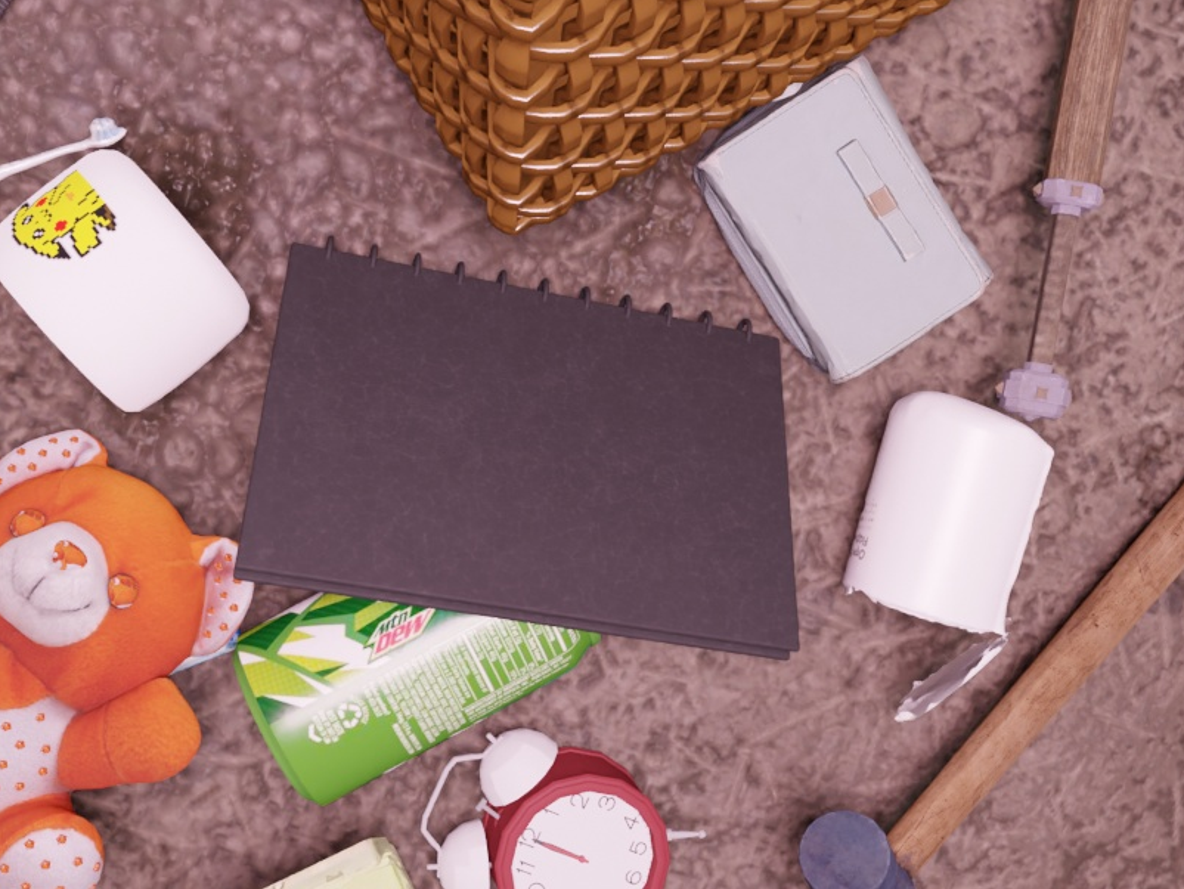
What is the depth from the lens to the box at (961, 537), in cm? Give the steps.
Edges: (978, 403), (897, 722)
True span across the line of sight ~ 15.5 cm
Span in the image = sqrt((978 - 897)**2 + (722 - 403)**2) = 329 px
Focal length ~ 1350 px
Distance from the camera = focal length * true span / span in the image = 1350 * 15.5 / 329 = 63.6 cm
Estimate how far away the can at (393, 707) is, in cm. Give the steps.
Edges: (298, 793), (596, 633)
True span across the line of sight ~ 14.9 cm
Span in the image = sqrt((596 - 298)**2 + (793 - 633)**2) = 338 px
Distance from the camera = focal length * true span / span in the image = 1350 * 14.9 / 338 = 59.5 cm
